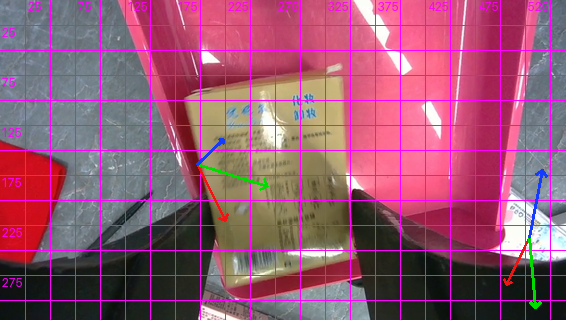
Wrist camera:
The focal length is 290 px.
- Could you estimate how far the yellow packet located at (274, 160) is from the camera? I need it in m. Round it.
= 0.13
